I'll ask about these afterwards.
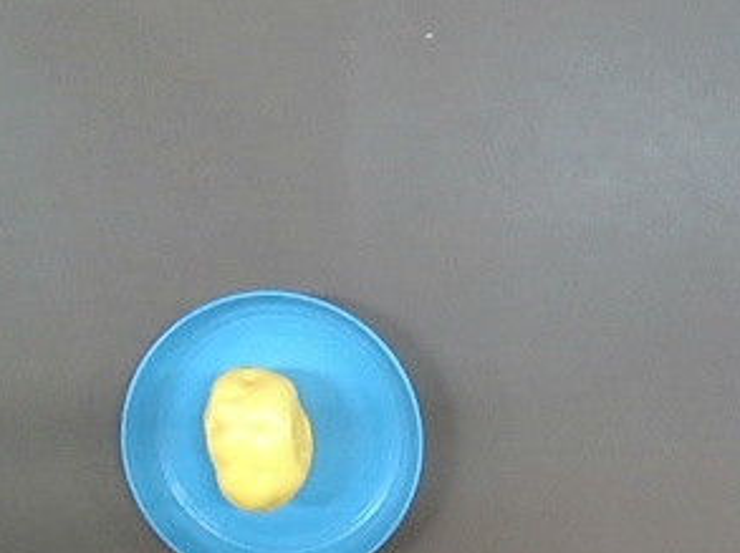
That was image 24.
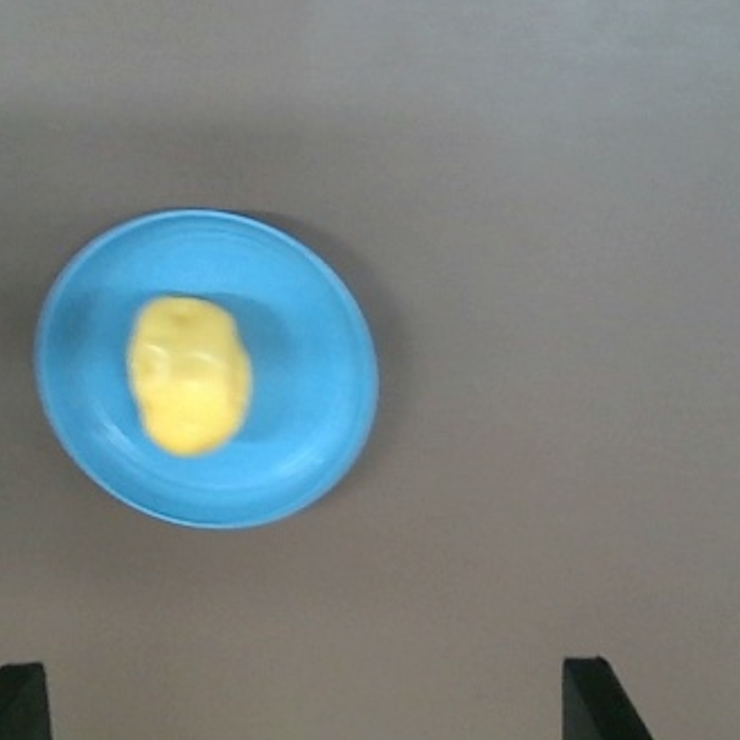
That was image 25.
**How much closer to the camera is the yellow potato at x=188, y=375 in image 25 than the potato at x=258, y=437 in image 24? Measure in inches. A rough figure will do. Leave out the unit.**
5

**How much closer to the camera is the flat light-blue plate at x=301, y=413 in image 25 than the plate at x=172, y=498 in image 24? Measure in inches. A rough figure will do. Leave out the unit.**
5

